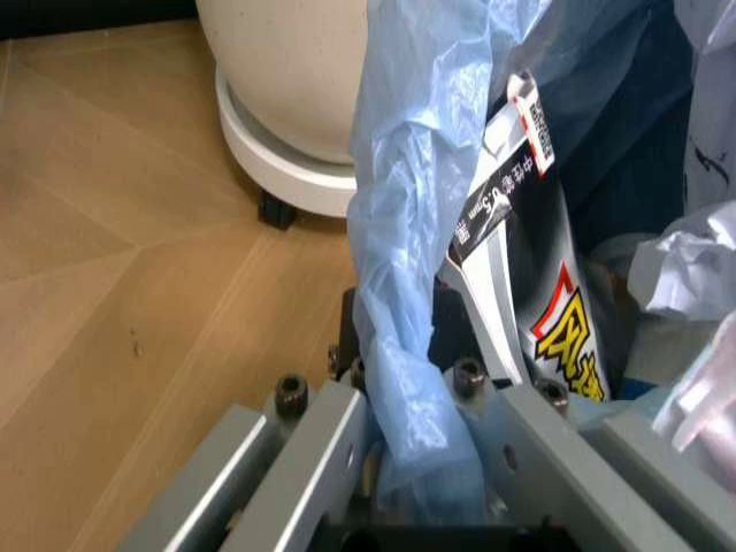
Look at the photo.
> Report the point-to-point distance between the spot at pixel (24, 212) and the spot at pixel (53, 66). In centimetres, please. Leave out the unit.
26.9
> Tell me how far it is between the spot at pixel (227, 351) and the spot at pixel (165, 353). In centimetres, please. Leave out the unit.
7.9
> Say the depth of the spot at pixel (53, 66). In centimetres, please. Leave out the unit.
69.7
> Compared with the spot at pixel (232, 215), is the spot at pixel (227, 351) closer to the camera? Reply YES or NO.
YES
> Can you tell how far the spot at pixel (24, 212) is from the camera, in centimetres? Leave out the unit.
56.1
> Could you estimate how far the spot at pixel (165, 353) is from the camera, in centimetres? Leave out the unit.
49.6
